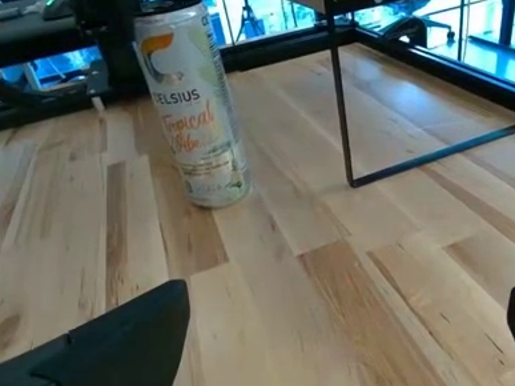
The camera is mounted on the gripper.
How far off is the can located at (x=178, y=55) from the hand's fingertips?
25.2 cm
